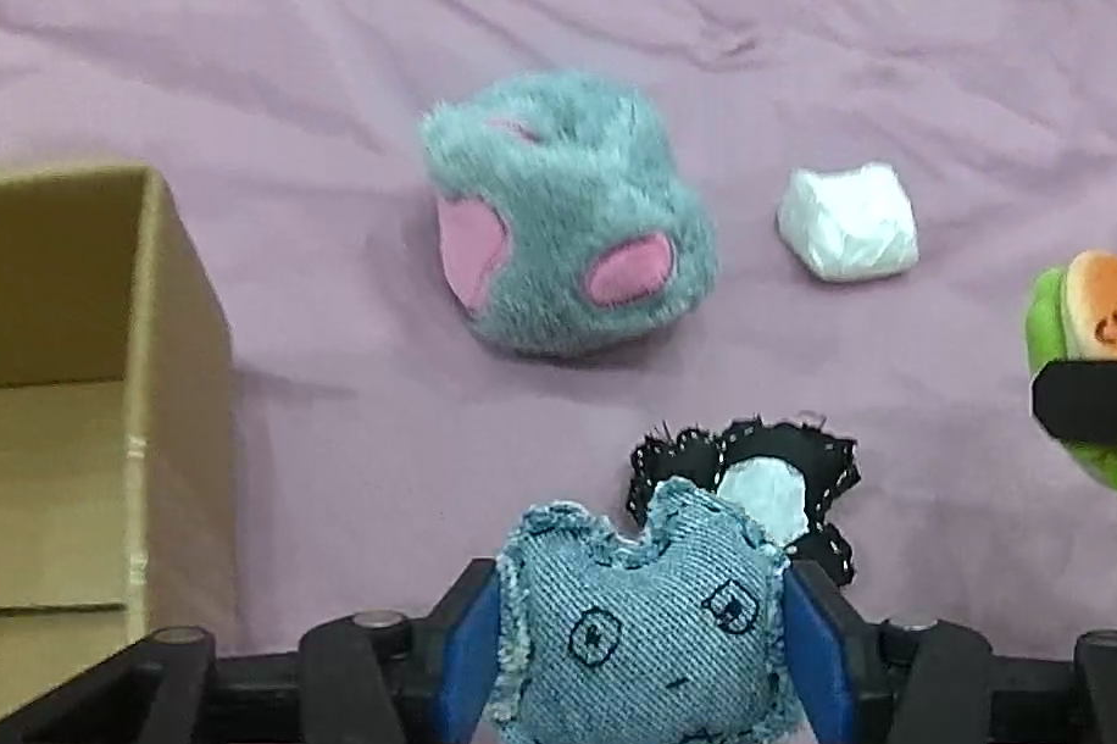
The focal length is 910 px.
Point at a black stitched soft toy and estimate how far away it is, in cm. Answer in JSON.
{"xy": [782, 473], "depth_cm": 25.5}
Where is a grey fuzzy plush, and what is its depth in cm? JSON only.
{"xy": [572, 192], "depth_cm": 24.1}
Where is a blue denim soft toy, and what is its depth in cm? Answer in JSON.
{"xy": [640, 655], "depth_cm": 13.5}
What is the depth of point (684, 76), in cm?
36.7
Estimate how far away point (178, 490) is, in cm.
16.6
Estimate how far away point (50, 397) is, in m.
0.229
